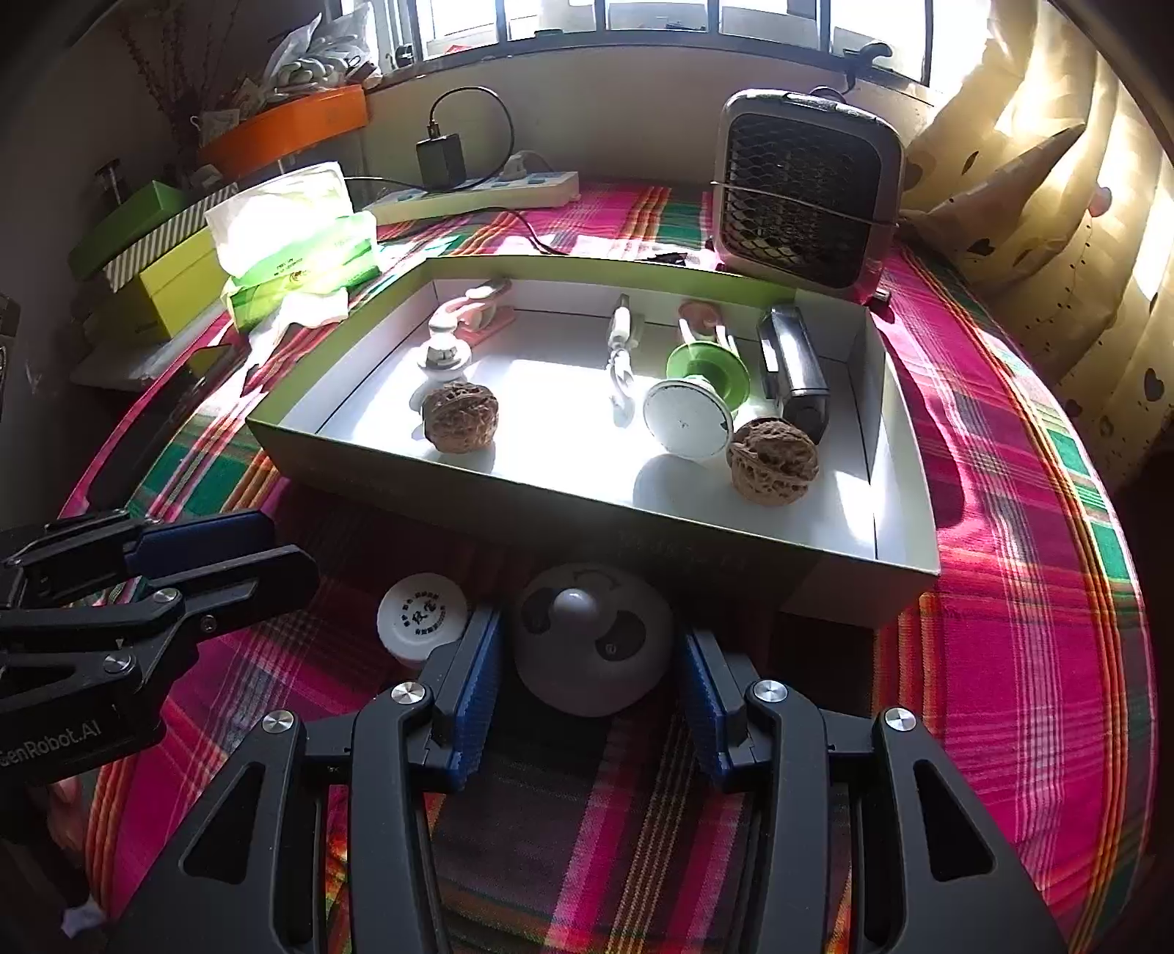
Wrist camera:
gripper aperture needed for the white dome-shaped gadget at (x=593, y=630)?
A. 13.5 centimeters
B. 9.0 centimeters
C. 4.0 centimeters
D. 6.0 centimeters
C
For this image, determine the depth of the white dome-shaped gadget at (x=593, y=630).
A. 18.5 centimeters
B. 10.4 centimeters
B
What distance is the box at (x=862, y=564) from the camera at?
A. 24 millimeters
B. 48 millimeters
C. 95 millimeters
C
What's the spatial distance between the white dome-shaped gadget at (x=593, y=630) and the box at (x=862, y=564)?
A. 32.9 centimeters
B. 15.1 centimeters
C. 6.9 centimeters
C
